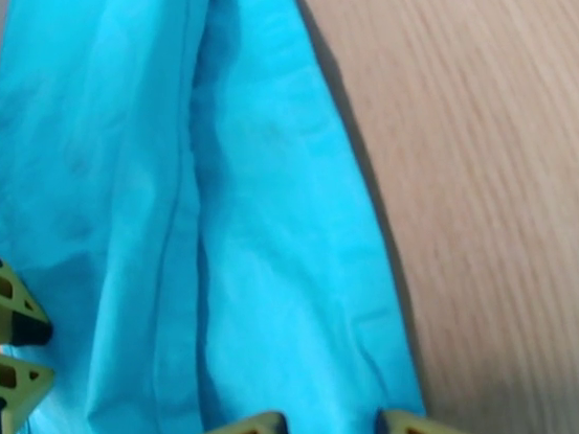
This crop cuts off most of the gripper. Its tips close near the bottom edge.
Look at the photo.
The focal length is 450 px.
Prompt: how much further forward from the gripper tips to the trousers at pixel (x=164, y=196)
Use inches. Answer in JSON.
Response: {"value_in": 2.5}

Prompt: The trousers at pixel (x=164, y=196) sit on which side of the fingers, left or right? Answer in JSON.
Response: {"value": "left"}

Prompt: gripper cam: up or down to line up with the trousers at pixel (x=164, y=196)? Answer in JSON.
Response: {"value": "up"}

